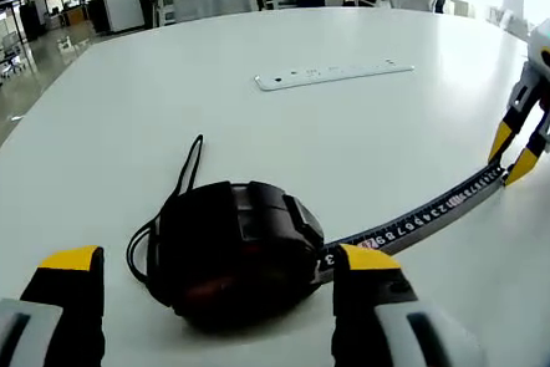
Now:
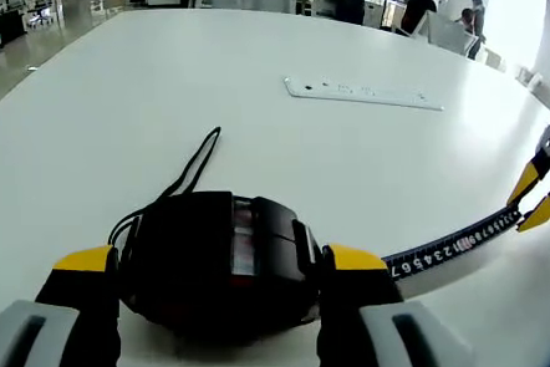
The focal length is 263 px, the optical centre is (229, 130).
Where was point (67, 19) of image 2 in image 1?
[38, 62]
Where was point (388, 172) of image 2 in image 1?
[369, 140]
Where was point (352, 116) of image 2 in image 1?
[325, 96]
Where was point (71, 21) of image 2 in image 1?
[43, 64]
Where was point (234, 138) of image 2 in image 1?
[218, 142]
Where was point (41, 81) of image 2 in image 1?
[28, 128]
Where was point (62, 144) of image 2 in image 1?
[62, 182]
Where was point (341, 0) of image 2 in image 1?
out of view
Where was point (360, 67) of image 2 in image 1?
[326, 48]
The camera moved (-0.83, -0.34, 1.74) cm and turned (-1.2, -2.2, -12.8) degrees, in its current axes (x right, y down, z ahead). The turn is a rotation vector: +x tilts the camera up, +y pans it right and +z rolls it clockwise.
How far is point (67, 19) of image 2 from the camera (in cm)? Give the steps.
Same point in image 1: (38, 62)
Lens distortion: too large to triangulate
Depth by eye ≈ 393.3 cm
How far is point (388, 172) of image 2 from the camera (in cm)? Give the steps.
Same point in image 1: (369, 140)
Lens distortion: too large to triangulate
Depth by eye ≈ 22.1 cm
